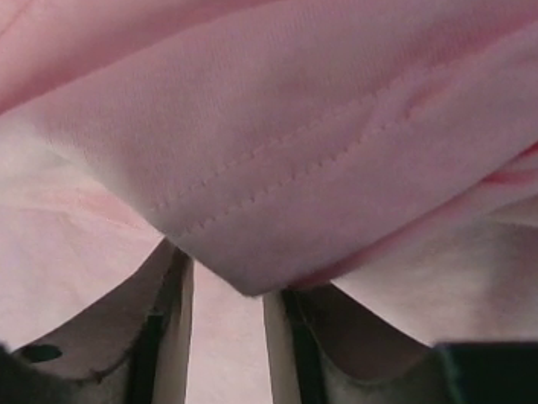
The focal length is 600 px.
How far is the cloth at (374, 41) from where the fingertips are?

7.0 centimetres

